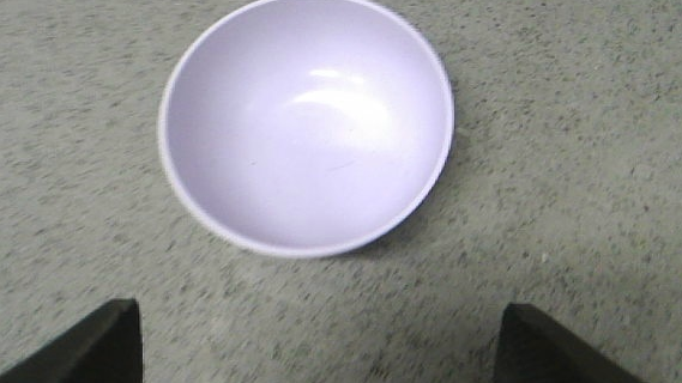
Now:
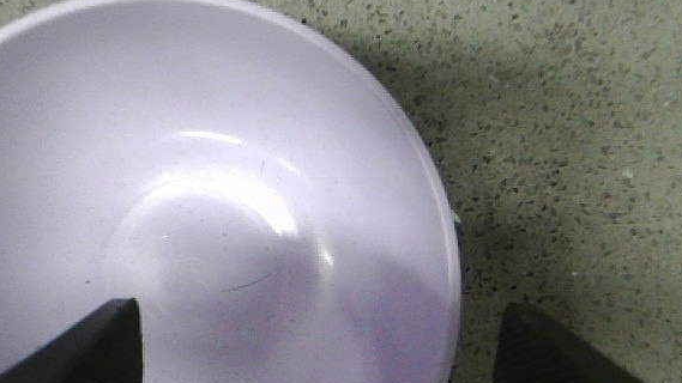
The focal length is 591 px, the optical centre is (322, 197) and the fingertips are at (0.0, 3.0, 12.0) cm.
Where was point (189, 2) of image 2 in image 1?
out of view
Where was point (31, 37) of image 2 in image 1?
[244, 16]
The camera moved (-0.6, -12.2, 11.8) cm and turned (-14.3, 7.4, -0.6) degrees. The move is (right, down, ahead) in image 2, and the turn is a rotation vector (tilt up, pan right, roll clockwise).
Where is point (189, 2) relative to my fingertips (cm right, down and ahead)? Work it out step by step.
Same point in image 1: out of view, so can't triangulate
Depth ≈ 13.9 cm
Right of the camera = (x − centre x) × depth / focal length = (189 − 322) × 13.9 / 591 = -3.1 cm
Down from the camera = (y − centre y) × depth / focal length = (2 − 197) × 13.9 / 591 = -4.6 cm
Offset = (right, down, depth) − fingertips = (-3.1, -4.6, 13.9) − (0.0, 3.0, 12.0) = (-3.1, -7.6, 1.9) cm
Is that point where the fingertips would close? no
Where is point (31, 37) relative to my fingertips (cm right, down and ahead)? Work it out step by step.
Same point in image 1: (244, 16)
Lens distortion: small
Without the rotation = (244, 16) rotated by (14.3, -7.4, 0.6) degrees = (153, -172)
Disparity in y = -172 − 37 = -209 px
Pixels from centre = -172 − 197 = -369 px
Depth = (focal length × move down − pixels from centre × move ahead) / disparity = (591 × (-12.2) − (-369) × 11.8) / (-209) = (-7210.2 − (-4354.2)) / (-209) = -2856 / (-209) = 13.7 cm
Right of the camera = (x − centre x) × depth / focal length = (31 − 322) × 13.7 / 591 = -6.7 cm
Down from the camera = (y − centre y) × depth / focal length = (37 − 197) × 13.7 / 591 = -3.7 cm
Offset = (right, down, depth) − fingertips = (-6.7, -3.7, 13.7) − (0.0, 3.0, 12.0) = (-6.7, -6.7, 1.7) cm
Is that point where the fingertips would close? no
